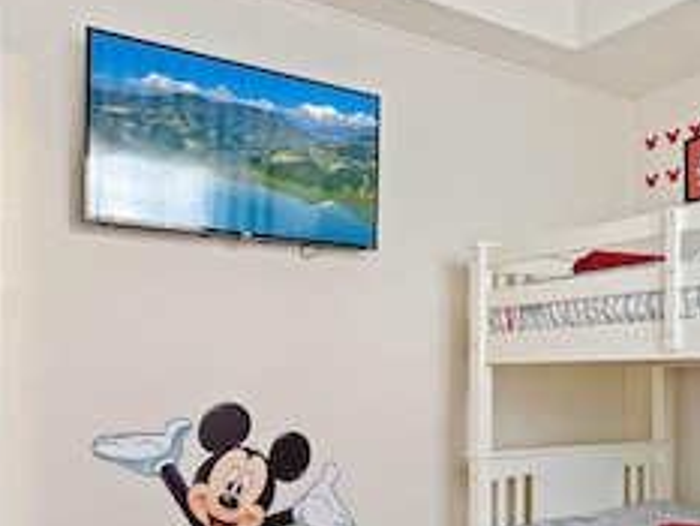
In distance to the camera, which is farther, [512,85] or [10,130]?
[512,85]

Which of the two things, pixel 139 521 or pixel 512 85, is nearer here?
pixel 139 521

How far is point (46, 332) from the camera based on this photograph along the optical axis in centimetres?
242

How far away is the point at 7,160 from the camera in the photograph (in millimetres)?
2429

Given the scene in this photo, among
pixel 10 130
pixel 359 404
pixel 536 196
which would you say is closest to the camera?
pixel 10 130

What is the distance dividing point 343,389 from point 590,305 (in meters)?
0.90

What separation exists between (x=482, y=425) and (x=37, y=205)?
1546mm

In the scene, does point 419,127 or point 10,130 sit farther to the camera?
point 419,127

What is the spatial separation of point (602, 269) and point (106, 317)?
154cm

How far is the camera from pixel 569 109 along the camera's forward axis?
11.7 feet

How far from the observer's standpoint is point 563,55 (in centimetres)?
325

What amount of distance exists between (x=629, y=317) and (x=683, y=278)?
242 millimetres

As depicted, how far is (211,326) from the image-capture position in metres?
2.66

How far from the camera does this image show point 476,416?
2836 millimetres

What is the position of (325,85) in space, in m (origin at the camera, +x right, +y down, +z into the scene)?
(-0.06, -0.57, 2.85)

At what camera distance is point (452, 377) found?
3114mm

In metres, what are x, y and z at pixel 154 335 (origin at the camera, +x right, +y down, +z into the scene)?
(-0.57, 0.23, 2.57)

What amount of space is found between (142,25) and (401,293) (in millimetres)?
1195

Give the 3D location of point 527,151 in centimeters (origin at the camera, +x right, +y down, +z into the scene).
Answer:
(74, -44, 341)

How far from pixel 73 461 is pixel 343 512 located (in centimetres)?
91

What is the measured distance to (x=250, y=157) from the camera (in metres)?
2.69

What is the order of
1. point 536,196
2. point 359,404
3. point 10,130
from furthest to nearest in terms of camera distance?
point 536,196, point 359,404, point 10,130

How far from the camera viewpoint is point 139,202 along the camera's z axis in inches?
98.7
